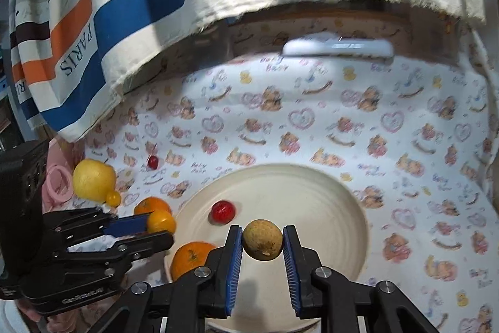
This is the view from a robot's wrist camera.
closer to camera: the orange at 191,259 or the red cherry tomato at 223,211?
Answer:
the orange
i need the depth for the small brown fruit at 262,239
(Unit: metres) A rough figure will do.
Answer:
0.11 metres
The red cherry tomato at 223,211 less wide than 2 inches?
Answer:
yes
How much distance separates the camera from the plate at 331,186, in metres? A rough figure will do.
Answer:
0.22 metres
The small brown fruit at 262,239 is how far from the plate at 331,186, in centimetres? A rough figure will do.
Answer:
14 centimetres
